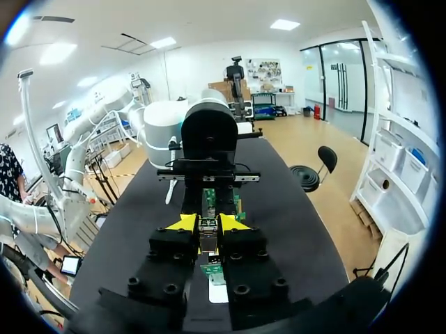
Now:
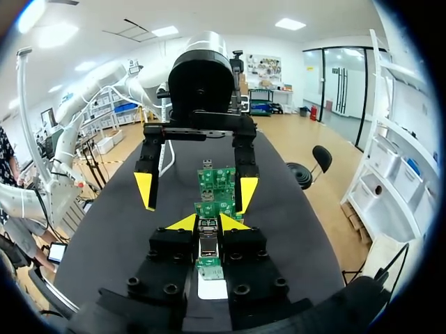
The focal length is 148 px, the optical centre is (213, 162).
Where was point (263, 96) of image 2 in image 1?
[265, 100]
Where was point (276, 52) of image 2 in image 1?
[274, 54]
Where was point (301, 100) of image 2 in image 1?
[303, 100]
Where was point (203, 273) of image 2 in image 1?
[212, 279]
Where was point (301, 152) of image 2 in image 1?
[307, 153]
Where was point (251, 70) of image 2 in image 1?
[251, 75]
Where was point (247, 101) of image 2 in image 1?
[251, 107]
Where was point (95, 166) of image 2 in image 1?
[105, 181]
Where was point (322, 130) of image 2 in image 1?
[327, 128]
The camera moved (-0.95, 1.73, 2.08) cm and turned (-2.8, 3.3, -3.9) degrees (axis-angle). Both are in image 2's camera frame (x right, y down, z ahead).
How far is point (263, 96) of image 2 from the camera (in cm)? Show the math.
In image 1: (265, 100)
Lens distortion: too large to triangulate
Depth by eye ≈ 360.8 cm
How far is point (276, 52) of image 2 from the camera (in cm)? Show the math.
In image 1: (274, 54)
Lens distortion: too large to triangulate
Depth by eye ≈ 297.6 cm
